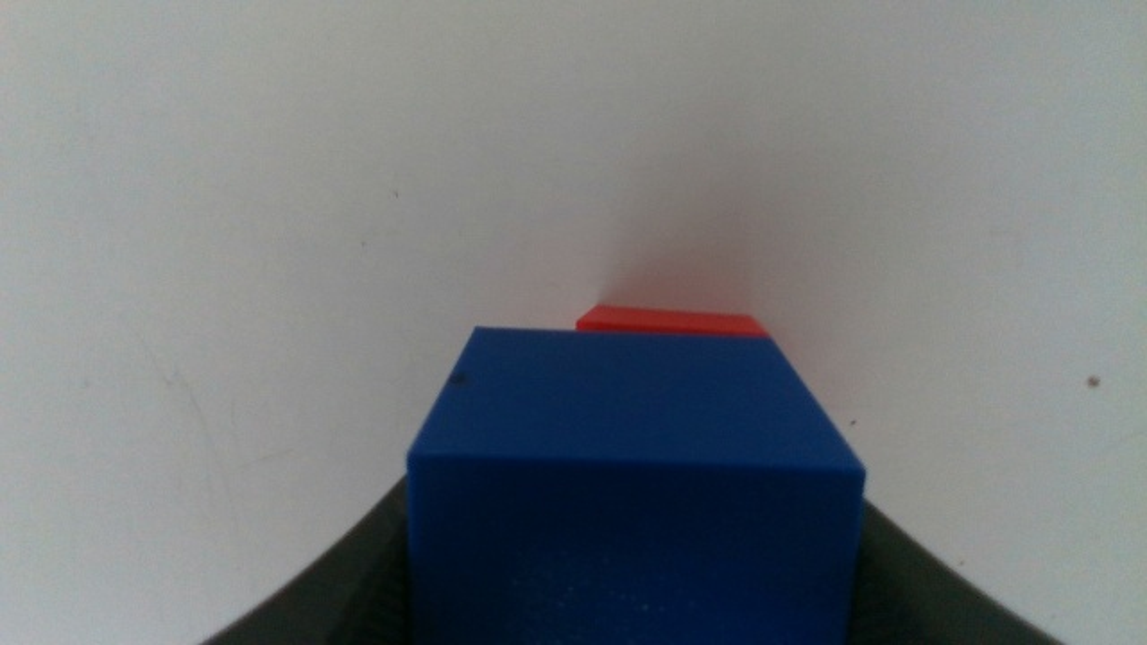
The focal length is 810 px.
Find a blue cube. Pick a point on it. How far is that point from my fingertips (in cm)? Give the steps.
Where the fingertips would meet: at (619, 536), depth: about 11.9 cm
Blue cube: at (635, 481), depth: about 9.7 cm
Ahead = object depth - fingertip depth = 9.7 - 11.9 = -2.2 cm
Right of the fingertips: about 0.1 cm
Down from the fingertips: about -1.2 cm
Straight-line distance = sqrt(ahead^2 + right^2 + down^2) = sqrt((-2.2)^2 + 0.1^2 + (-1.2)^2) = 2.5 cm
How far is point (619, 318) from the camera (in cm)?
21.6
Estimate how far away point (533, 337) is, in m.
0.142
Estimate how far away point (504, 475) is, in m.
0.096
